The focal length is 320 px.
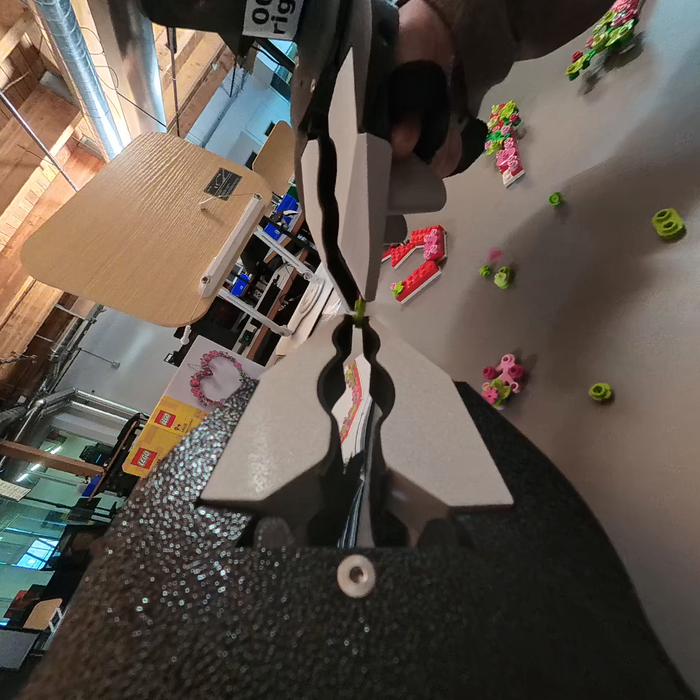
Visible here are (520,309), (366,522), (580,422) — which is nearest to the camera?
(580,422)

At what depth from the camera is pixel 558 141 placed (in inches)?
9.20

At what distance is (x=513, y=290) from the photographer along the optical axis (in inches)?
7.88

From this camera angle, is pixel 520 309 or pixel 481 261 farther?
pixel 481 261

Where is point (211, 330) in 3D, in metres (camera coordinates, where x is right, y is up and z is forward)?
(-1.216, 0.171, 2.851)

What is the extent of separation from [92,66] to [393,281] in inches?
158.24

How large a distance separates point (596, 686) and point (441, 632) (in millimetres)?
19

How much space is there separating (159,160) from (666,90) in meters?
0.638

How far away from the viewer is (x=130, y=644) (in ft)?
0.140

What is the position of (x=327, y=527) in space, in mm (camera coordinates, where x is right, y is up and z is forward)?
(-15, -116, 211)

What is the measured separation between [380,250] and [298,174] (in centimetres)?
9.1

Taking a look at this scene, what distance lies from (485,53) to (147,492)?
0.763ft

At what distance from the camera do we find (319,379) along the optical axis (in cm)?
9.6

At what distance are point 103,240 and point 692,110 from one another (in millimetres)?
596

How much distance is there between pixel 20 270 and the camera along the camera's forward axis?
4.343 metres

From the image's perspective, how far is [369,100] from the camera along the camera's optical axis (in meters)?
0.125

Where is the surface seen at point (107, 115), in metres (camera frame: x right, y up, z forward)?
(-2.471, 2.387, 3.334)

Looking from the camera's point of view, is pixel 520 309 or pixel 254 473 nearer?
pixel 254 473

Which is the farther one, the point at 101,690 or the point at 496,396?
the point at 496,396

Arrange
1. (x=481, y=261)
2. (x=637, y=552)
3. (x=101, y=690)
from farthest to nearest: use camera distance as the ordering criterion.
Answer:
1. (x=481, y=261)
2. (x=637, y=552)
3. (x=101, y=690)

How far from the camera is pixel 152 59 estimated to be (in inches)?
129.57

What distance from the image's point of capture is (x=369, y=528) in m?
0.204

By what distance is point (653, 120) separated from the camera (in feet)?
0.572
